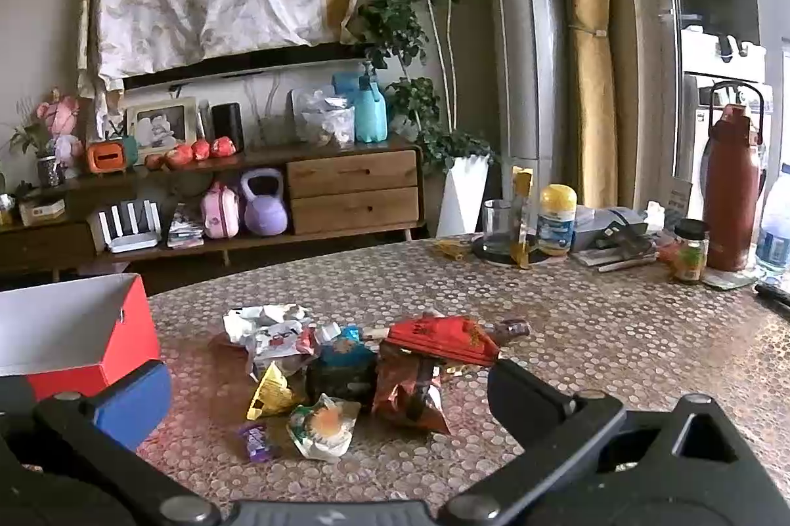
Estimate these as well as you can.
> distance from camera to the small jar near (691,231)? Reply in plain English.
Around 59.3 cm.
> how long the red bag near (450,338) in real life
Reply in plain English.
It's 10.3 cm long.
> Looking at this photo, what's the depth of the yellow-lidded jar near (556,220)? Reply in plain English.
Around 72.5 cm.
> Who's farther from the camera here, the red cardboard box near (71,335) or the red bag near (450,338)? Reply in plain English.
The more distant is the red cardboard box.
